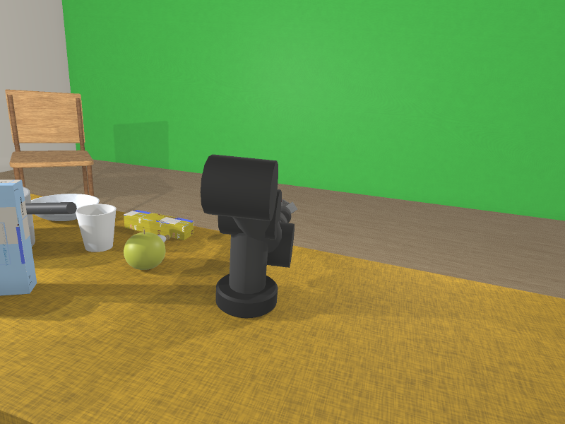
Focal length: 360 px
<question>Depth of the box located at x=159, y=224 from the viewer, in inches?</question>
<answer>35.7 in</answer>
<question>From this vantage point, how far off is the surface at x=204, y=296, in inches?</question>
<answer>26.2 in</answer>
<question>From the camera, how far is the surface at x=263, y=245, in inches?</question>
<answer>23.8 in</answer>
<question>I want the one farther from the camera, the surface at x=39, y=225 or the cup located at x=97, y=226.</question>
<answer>the surface at x=39, y=225</answer>
